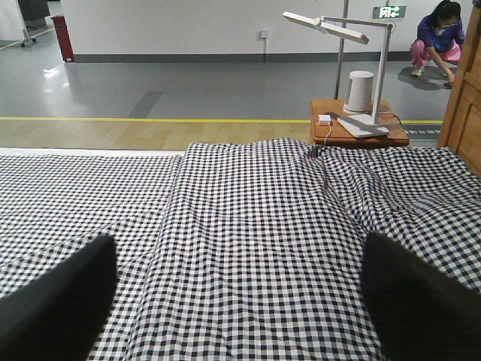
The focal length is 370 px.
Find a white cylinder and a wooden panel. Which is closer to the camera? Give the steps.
White cylinder: at (361, 92), depth ≈ 179.0 cm
Wooden panel: at (465, 98), depth ≈ 131.9 cm
Compare the depths: 131.9 < 179.0
Answer: wooden panel
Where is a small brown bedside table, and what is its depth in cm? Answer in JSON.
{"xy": [342, 134], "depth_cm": 165.2}
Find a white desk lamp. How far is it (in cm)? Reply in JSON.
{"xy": [337, 29], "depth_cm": 133.6}
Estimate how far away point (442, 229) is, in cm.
86.0
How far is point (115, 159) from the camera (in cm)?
151.6
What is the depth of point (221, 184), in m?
1.18
